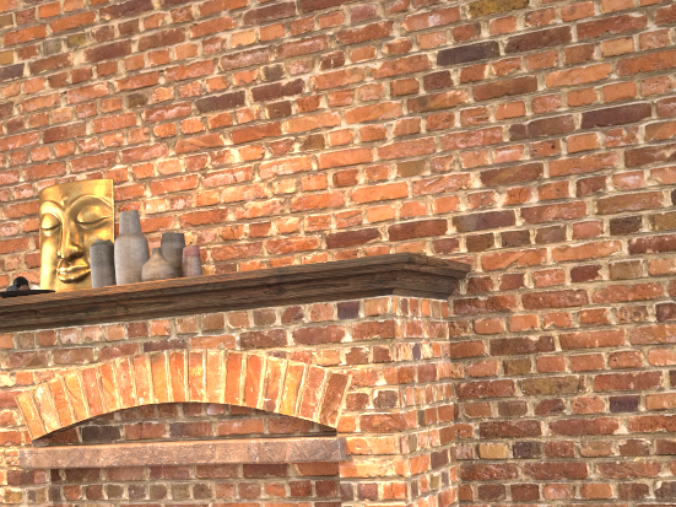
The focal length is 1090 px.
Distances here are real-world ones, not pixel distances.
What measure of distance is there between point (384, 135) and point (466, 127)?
0.33 m

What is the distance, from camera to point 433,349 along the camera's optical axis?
3925 millimetres

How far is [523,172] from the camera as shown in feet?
13.2

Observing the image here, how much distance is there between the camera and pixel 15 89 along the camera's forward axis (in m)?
5.04

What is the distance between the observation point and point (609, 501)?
3795mm

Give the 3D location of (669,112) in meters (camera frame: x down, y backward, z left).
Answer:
(-0.47, -3.83, -1.12)

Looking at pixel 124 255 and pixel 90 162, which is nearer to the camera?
pixel 124 255

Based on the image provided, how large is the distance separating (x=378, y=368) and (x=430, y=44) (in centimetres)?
131

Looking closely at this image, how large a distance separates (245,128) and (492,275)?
1.20 meters

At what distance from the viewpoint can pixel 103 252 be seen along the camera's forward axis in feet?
14.8

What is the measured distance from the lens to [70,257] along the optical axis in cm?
472

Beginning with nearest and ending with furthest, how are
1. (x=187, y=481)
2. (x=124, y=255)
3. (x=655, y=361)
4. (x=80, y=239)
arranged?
(x=655, y=361) → (x=187, y=481) → (x=124, y=255) → (x=80, y=239)

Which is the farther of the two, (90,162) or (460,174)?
(90,162)

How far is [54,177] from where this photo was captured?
4917 millimetres

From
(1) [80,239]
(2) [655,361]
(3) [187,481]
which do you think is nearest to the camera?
(2) [655,361]

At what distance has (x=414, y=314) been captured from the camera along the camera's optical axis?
3.78m

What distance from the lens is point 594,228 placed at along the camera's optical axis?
390cm

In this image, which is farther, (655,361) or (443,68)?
(443,68)

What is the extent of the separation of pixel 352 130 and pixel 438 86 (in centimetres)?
37

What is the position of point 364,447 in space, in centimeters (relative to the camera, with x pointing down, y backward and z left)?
(65, -361, -9)

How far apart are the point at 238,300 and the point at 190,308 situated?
8.1 inches

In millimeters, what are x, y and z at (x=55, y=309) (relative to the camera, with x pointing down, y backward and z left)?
(213, -4139, 1074)

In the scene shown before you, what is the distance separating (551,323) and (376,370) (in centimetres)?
73
